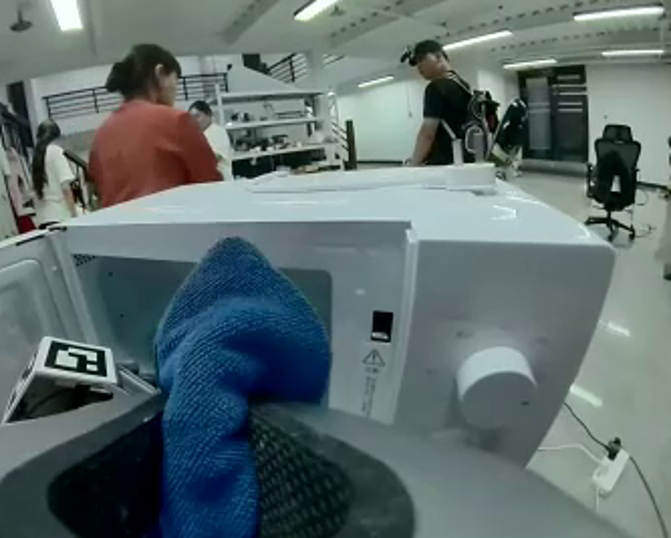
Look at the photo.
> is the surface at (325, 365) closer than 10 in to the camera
yes
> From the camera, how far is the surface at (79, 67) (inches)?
Looks like 87.4 in.
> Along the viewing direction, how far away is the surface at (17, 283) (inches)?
Roughly 7.3 in from the viewpoint.
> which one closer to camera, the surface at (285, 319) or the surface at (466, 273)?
The surface at (285, 319) is nearer.
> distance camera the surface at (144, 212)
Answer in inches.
It's about 9.9 in away.
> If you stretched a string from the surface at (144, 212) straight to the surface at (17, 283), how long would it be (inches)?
It comes to 6.1 in.
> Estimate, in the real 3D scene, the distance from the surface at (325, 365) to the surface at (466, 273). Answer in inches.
Roughly 3.0 in.
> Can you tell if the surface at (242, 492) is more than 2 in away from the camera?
yes
